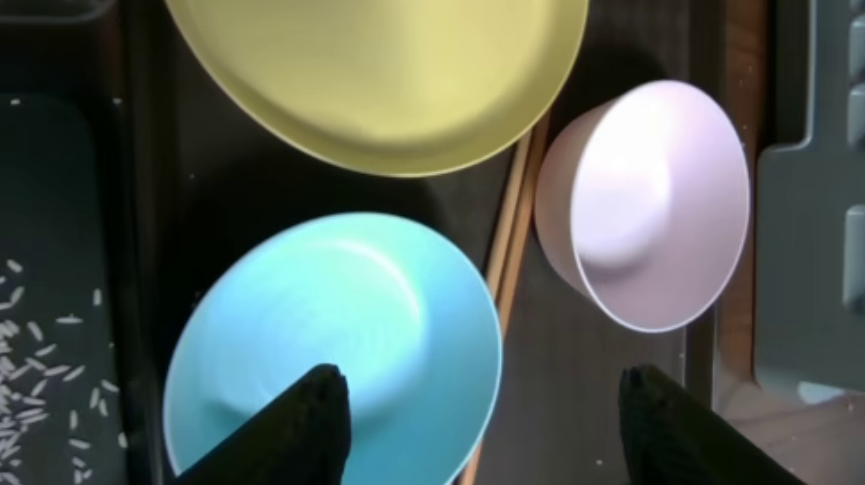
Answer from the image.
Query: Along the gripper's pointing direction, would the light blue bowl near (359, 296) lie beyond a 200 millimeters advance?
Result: No.
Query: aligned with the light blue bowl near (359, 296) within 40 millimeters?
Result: No.
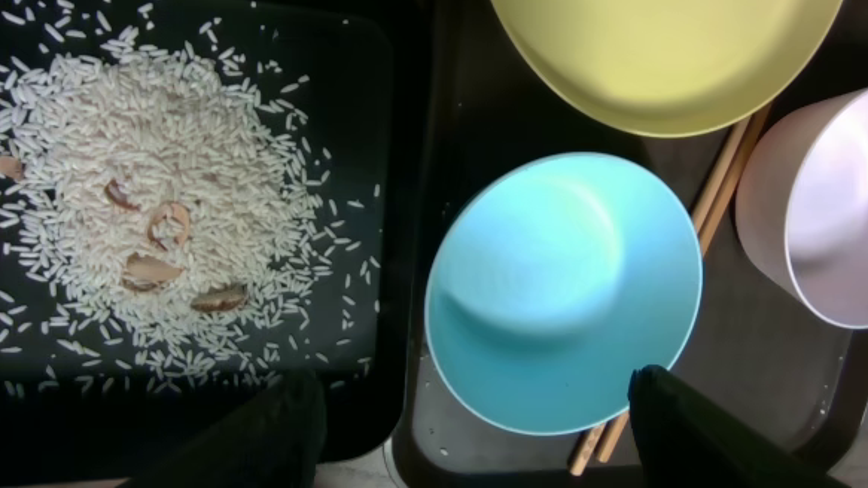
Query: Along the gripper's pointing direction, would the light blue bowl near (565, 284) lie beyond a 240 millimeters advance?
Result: No.
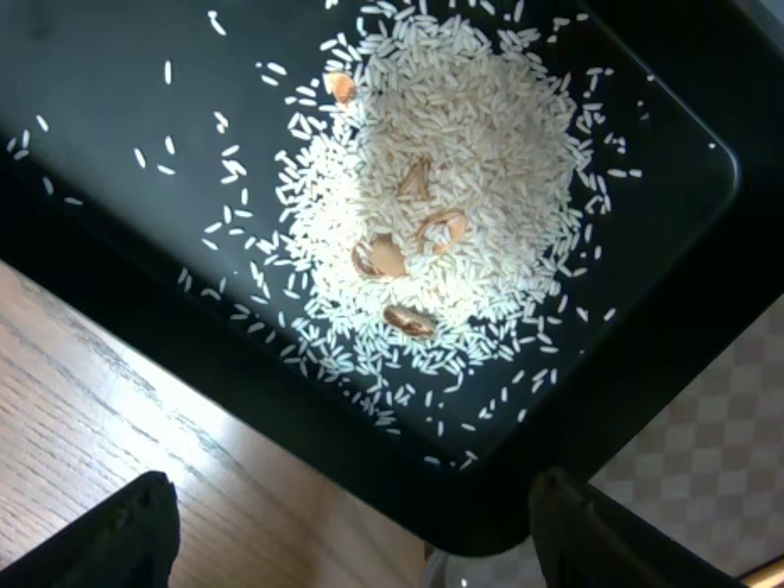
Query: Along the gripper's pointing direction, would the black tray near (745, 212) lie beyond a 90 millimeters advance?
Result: Yes.
